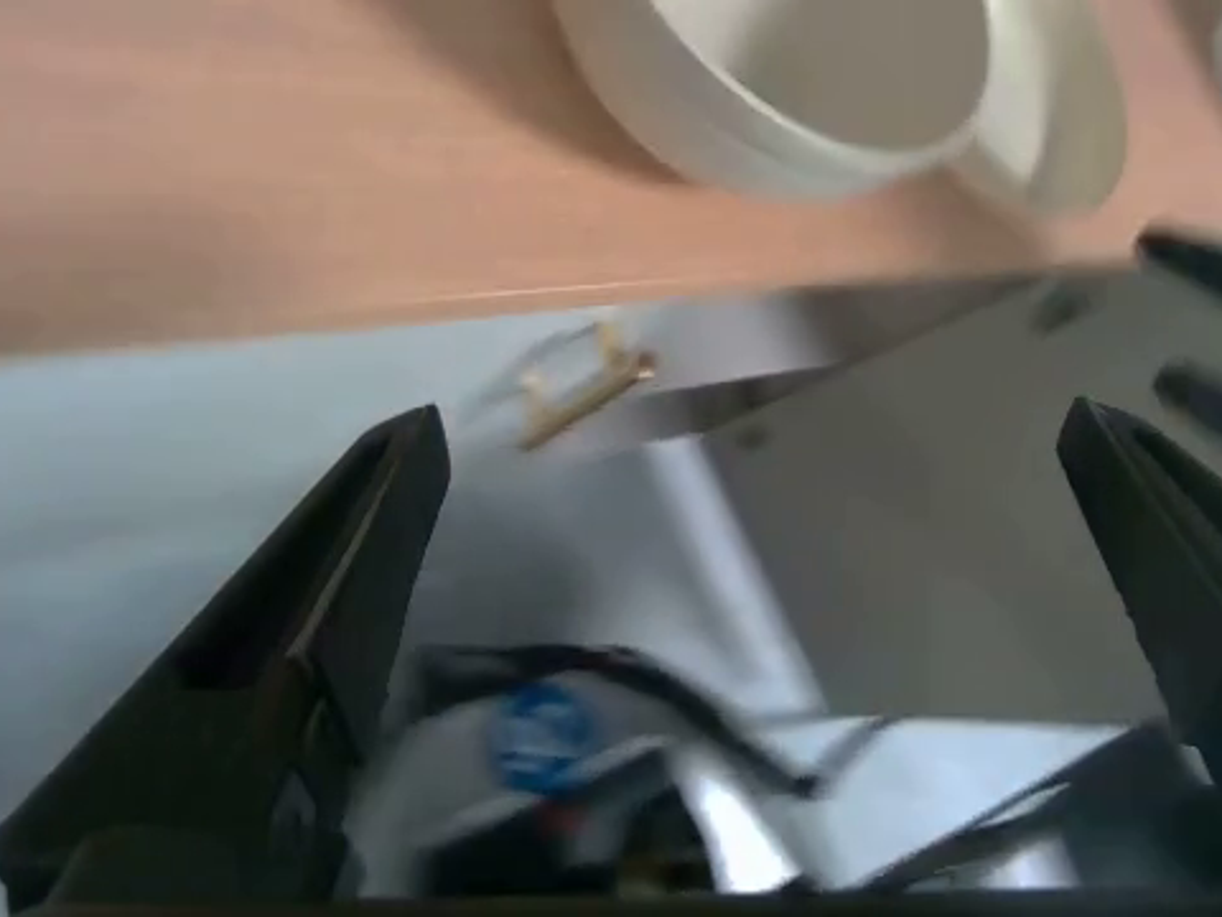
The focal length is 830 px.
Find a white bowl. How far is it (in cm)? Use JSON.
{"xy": [815, 98], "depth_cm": 27.4}
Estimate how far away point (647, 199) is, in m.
0.250
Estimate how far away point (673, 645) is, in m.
1.140
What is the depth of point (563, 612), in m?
1.052
